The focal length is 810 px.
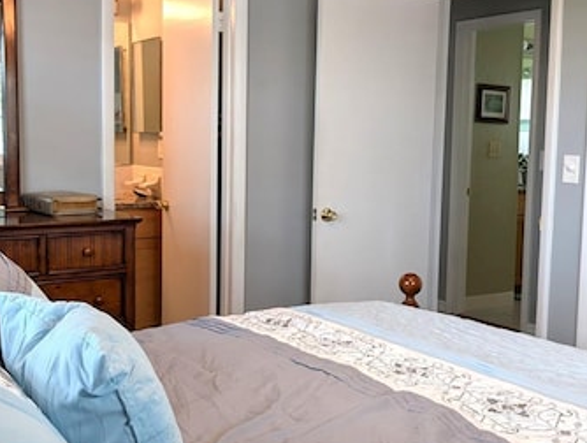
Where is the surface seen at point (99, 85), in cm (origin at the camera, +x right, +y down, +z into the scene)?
(-90, -63, 371)

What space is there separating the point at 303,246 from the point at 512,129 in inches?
105

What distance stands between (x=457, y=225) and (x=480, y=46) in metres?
1.37

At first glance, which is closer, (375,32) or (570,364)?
(570,364)

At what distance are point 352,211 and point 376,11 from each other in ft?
3.52

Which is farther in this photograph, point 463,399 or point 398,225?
point 398,225

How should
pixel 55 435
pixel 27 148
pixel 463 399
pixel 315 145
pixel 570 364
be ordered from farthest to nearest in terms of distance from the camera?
pixel 315 145 → pixel 27 148 → pixel 570 364 → pixel 463 399 → pixel 55 435

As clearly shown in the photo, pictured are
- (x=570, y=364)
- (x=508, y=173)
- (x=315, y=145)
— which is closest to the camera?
(x=570, y=364)

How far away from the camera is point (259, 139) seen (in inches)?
167

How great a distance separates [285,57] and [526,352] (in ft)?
8.11

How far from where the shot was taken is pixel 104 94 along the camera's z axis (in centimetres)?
373

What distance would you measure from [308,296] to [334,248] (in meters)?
0.33

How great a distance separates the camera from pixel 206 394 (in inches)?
71.2

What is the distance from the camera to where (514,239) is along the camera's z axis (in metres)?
6.42

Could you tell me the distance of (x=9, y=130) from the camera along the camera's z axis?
3.50 meters

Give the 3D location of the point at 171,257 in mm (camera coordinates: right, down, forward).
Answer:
(-721, 212, 4731)

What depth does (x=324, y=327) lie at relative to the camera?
2.43 m

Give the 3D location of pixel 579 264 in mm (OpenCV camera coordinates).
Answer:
(1362, 206, 3994)

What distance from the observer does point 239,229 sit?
13.8 feet

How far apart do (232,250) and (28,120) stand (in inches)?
49.1

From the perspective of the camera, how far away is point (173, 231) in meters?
4.70

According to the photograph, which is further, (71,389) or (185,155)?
(185,155)

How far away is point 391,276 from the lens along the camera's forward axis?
4.59m
